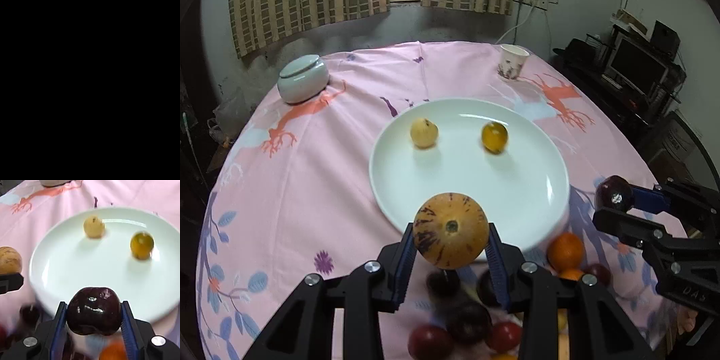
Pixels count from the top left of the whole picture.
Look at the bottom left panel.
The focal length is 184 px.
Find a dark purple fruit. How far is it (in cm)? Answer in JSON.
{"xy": [93, 310], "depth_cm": 10.3}
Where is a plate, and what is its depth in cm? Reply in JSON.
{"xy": [112, 271], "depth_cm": 28.7}
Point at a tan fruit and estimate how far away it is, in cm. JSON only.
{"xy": [4, 261], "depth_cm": 16.6}
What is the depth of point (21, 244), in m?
0.373
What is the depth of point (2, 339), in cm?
20.5
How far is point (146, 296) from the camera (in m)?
0.247
